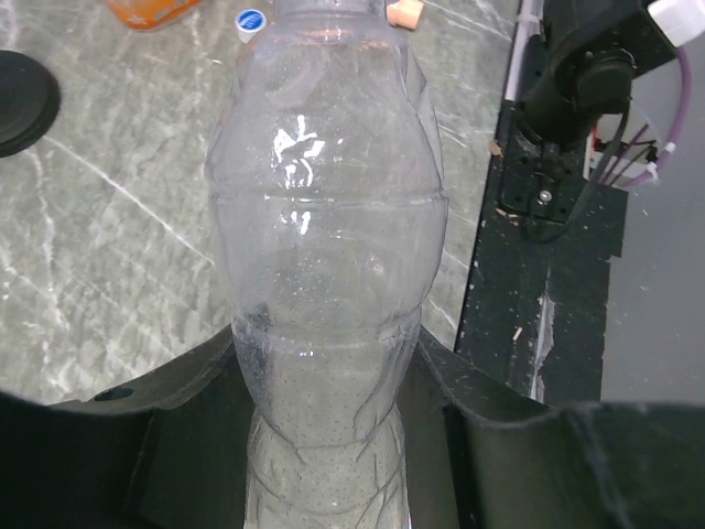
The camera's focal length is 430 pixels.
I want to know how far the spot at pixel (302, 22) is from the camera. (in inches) ~3.3 inches.
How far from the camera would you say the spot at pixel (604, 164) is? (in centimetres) ~37.3 centimetres.
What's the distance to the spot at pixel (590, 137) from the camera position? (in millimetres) ~404 millimetres.
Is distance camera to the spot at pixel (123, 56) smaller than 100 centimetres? Yes.
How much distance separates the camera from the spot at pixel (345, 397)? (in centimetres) ~9.0 centimetres.
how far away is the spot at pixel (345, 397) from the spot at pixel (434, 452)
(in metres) ~0.021 metres.
